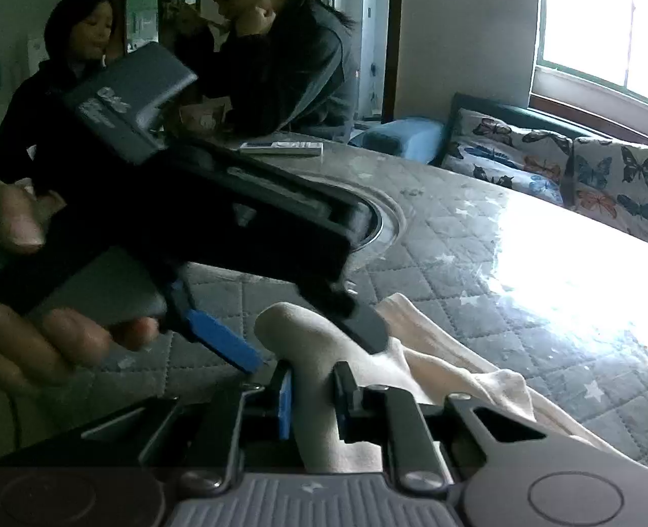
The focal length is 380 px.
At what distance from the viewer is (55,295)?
11.8cm

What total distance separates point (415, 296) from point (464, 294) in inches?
1.94

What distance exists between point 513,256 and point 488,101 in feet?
5.325

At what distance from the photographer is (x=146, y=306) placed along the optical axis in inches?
5.59

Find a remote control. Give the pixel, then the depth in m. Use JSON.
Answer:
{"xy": [281, 148], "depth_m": 0.666}

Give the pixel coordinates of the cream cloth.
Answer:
[443, 359]

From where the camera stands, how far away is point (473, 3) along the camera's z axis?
1502 millimetres

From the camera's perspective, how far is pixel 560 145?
1.446 meters

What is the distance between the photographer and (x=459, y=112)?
1688 millimetres

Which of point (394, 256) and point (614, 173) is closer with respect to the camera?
point (394, 256)

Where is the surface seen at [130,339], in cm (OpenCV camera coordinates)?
(-8.4, 3.2, 14.7)

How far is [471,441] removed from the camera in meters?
0.068

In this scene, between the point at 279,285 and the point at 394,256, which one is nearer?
the point at 279,285

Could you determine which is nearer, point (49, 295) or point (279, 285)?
point (49, 295)

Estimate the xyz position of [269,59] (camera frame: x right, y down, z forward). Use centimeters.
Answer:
(-12.0, -46.5, 75.7)

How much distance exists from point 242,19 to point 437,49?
55.55 inches

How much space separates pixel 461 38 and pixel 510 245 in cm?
175.4

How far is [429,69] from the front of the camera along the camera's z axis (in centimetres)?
179.9

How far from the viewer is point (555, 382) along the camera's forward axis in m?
0.237
